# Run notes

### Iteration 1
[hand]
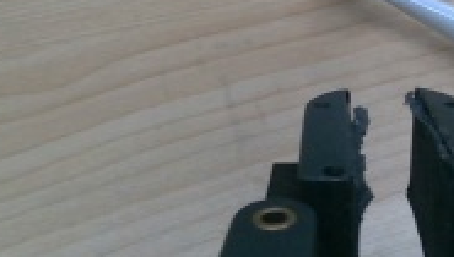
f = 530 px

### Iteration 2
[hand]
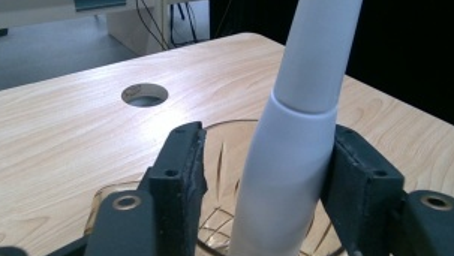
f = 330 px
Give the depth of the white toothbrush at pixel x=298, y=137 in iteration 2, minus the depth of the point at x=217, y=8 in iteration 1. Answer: -0.113 meters.
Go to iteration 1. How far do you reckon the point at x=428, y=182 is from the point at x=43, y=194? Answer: 0.118 meters.
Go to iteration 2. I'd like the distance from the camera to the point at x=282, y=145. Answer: 0.083 meters.
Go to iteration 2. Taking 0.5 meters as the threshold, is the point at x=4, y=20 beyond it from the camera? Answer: Yes.
